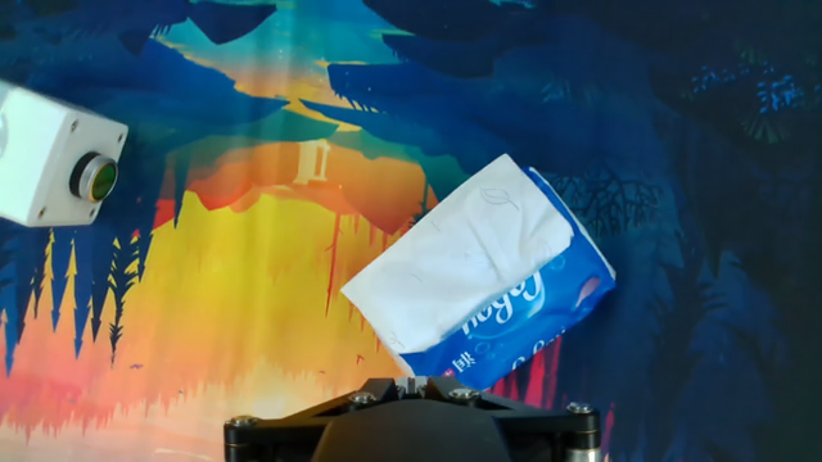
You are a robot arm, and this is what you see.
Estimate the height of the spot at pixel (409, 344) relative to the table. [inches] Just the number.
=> 2
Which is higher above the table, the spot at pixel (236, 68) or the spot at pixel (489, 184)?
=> spot at pixel (489, 184)
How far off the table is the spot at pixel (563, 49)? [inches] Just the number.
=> 0
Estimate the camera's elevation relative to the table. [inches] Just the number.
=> 16
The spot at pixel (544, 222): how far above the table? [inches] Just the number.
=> 2
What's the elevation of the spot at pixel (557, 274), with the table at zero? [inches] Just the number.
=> 2
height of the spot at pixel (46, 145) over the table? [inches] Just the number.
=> 3
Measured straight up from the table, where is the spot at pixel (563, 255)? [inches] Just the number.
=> 2
